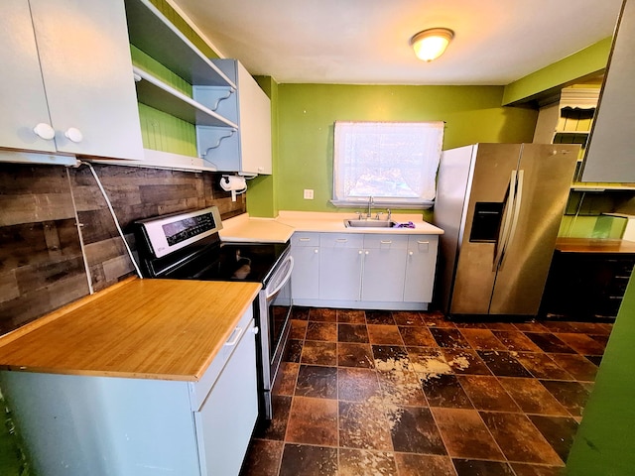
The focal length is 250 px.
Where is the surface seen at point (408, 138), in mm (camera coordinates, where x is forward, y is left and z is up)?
(2762, -1002, 1100)

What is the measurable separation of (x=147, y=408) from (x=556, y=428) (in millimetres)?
2066

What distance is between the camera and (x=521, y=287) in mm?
2404

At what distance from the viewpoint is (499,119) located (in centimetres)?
273

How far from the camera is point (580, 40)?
180 centimetres

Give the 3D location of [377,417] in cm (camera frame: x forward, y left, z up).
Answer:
(148, -35, -106)

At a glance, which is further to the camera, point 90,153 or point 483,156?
point 483,156

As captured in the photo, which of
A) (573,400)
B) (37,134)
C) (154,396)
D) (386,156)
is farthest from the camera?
(386,156)

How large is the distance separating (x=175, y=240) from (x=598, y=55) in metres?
3.12

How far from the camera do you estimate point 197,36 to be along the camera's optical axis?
174cm

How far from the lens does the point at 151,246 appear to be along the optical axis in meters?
1.21

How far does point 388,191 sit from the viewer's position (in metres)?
2.88

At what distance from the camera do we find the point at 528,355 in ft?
6.66

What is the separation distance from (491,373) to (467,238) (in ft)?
3.62

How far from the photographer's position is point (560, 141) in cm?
252

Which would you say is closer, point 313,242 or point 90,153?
point 90,153

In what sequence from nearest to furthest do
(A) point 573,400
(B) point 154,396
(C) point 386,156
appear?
1. (B) point 154,396
2. (A) point 573,400
3. (C) point 386,156

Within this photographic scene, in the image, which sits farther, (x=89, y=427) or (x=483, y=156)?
(x=483, y=156)

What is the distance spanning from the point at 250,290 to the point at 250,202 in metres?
1.87

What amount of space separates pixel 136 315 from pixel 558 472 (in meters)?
2.03

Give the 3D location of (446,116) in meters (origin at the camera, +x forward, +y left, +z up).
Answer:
(2.74, -1.42, 1.33)

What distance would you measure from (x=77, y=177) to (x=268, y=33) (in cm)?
158

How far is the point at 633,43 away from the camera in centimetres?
60
